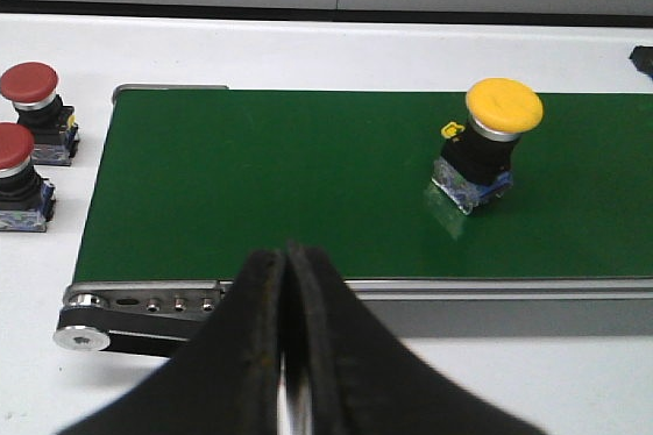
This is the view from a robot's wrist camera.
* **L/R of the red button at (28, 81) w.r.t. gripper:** left
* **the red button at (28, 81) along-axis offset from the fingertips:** 28.7 cm
